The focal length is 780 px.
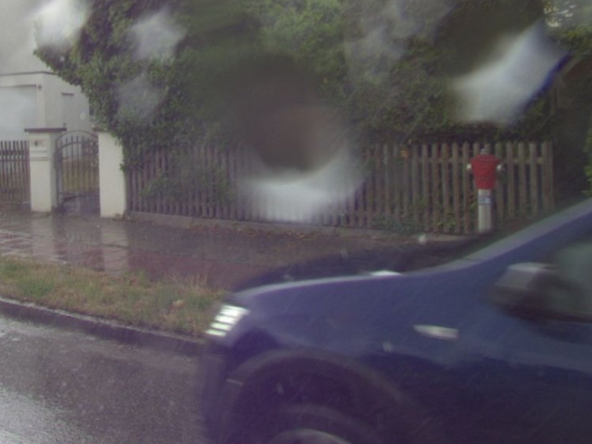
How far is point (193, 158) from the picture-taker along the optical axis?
10581mm

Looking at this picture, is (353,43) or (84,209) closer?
(353,43)

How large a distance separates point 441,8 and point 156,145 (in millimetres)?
4176

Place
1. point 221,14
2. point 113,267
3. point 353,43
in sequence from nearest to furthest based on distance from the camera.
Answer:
point 353,43 < point 221,14 < point 113,267

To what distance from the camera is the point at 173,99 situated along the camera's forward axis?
1043 centimetres

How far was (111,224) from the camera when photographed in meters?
11.1

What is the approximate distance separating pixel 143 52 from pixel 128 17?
0.54m

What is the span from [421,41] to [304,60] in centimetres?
140

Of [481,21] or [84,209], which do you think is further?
[84,209]

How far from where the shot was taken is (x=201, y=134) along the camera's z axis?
10399mm

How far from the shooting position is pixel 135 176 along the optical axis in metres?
11.1

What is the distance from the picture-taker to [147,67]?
10.6 meters

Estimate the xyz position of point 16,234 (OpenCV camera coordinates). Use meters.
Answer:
(-3.72, 0.22, 10.11)

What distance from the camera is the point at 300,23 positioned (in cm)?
1055

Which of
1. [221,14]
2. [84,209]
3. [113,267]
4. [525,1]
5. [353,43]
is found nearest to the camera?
[525,1]

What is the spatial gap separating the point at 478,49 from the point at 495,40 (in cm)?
21

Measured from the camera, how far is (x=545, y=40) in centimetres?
868

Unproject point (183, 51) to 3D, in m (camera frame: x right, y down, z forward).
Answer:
(-1.50, -2.26, 10.61)

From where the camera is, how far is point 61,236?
10032 millimetres

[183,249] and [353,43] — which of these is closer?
[353,43]

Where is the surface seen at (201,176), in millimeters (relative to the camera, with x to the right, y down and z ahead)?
(-1239, -584, 10507)

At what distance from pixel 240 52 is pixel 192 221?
2296 mm

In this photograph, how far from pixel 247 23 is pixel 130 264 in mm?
3725
